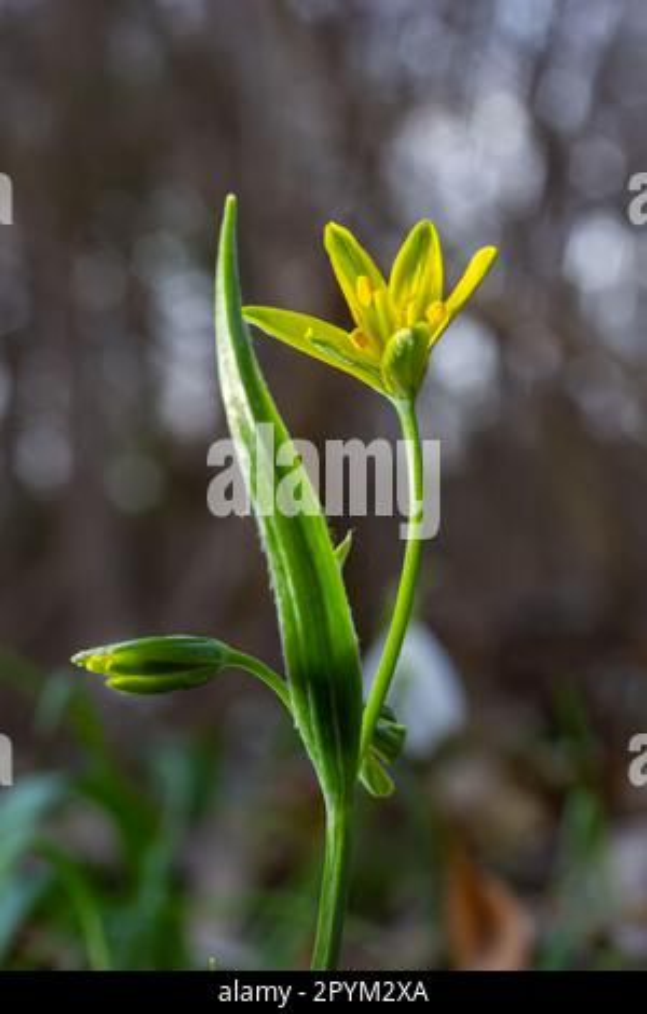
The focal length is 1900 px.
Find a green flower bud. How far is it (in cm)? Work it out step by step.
Location: (156, 663)
Opposite edges: (74, 663), (231, 659)
Apparent size = sqrt((231 - 74)^2 + (663 - 659)^2) = 157 px
Actual size: about 1.4 cm
Distance = focal length * actual size / apparent size = 1900 * 1.4 / 157 = 16.9 cm
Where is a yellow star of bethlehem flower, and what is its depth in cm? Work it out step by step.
Location: (380, 309)
Opposite edges: (287, 344), (494, 255)
Apparent size = sqrt((494 - 287)^2 + (344 - 255)^2) = 225 px
Actual size: about 2.1 cm
Distance = focal length * actual size / apparent size = 1900 * 2.1 / 225 = 17.7 cm
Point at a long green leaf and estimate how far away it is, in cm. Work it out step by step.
Location: (294, 551)
Opposite edges: (229, 197), (350, 792)
Apparent size = sqrt((350 - 229)^2 + (792 - 197)^2) = 607 px
Actual size: about 5.4 cm
Distance = focal length * actual size / apparent size = 1900 * 5.4 / 607 = 16.9 cm
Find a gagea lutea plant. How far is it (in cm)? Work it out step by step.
Location: (307, 540)
Opposite edges: (313, 967), (346, 229)
Apparent size = sqrt((346 - 313)^2 + (967 - 229)^2) = 739 px
Actual size: about 6.6 cm
Distance = focal length * actual size / apparent size = 1900 * 6.6 / 739 = 17.0 cm
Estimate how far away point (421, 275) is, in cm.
18.0
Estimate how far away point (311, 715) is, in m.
0.167
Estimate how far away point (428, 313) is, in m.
0.177
